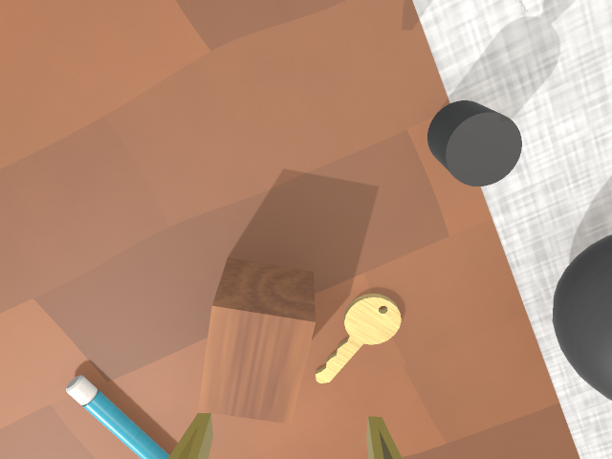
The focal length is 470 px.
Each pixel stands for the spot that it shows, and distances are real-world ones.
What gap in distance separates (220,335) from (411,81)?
113 mm

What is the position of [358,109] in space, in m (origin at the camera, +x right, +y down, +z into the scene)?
(0.019, -0.044, 0.171)

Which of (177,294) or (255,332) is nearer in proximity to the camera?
(255,332)

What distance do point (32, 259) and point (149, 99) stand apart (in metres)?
0.09

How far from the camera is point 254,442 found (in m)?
0.24

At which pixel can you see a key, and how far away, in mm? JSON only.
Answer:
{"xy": [362, 331], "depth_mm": 207}

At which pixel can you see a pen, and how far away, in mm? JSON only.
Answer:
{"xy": [114, 419], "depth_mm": 220}

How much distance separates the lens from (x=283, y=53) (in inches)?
6.43

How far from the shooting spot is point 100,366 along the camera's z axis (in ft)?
0.71

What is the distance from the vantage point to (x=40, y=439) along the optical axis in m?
0.24

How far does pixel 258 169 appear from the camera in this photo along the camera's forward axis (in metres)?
0.18

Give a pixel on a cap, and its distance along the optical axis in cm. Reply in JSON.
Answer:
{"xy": [474, 142], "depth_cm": 15.1}

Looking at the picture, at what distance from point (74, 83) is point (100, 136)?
0.065 feet

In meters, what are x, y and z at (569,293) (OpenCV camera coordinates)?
(0.094, 0.023, 0.168)

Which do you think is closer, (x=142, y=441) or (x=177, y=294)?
(x=177, y=294)

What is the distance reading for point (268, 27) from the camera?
0.16 m

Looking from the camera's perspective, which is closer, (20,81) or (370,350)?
(20,81)

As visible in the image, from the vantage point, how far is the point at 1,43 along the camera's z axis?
16.2 centimetres

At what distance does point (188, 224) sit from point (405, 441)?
15.4cm

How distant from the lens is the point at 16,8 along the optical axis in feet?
0.52
